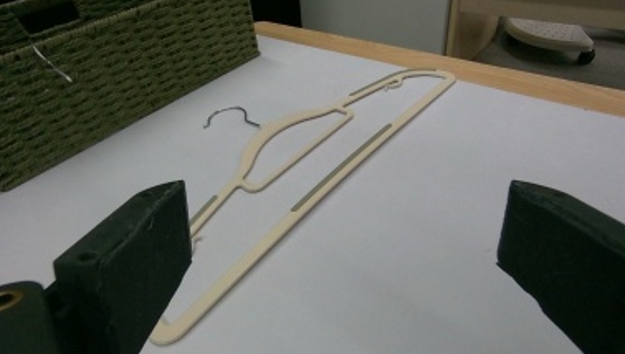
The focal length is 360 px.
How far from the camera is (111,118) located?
1.394 feet

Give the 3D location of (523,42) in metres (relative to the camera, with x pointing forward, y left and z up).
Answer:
(1.640, -0.972, 0.621)

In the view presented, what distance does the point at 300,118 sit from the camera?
407 millimetres

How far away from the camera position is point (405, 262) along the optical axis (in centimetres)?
25.5

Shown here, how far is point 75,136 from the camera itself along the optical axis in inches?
15.81

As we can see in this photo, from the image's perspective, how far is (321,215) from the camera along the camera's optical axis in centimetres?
29.7

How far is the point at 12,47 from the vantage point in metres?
0.53

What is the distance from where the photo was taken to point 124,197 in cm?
34.6

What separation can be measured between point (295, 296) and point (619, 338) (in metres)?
0.20

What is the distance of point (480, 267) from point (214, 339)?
18.3 centimetres

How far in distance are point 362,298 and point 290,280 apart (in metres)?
0.05

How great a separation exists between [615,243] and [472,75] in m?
0.46

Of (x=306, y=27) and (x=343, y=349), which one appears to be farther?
(x=306, y=27)

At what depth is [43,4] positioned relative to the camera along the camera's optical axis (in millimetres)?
529

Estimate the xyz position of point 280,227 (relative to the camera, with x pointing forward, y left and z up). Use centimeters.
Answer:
(29.0, 2.6, -4.1)

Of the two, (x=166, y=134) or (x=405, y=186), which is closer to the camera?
(x=405, y=186)

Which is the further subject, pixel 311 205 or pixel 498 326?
pixel 311 205

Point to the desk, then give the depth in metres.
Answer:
(473, 205), 0.284 metres
